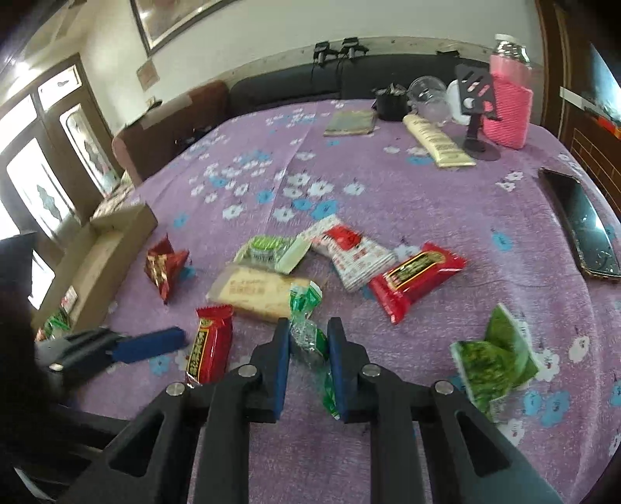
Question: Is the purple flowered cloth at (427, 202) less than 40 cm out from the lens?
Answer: yes

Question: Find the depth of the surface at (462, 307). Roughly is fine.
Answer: about 13 cm

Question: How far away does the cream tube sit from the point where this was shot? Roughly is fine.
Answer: about 24 cm

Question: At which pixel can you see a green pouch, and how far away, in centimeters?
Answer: (493, 361), 8 cm

